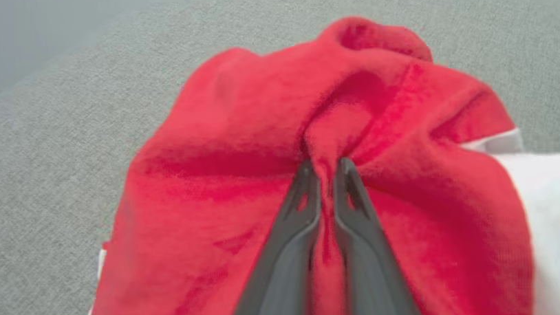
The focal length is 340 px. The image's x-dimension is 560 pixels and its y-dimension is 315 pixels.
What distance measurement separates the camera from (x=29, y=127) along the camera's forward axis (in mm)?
240

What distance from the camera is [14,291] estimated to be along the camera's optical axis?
0.165 m

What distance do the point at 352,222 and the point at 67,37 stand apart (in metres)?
0.692

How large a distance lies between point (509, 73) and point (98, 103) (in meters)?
0.298

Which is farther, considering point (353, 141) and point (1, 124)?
point (1, 124)

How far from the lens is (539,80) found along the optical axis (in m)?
0.227

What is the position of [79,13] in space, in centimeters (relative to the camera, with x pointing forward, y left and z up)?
(60.4, 34.6, 25.0)

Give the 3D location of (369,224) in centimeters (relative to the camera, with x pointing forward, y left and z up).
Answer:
(7.7, -2.1, -1.6)

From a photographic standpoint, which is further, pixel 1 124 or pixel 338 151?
pixel 1 124

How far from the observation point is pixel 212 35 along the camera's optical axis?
11.12 inches

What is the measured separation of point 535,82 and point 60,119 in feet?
1.110

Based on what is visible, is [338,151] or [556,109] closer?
[338,151]

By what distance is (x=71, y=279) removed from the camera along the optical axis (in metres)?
0.165

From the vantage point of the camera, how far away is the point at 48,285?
0.165m

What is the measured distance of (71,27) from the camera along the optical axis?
1.984ft

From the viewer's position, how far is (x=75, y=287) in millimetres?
163

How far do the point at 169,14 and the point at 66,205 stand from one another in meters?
0.205
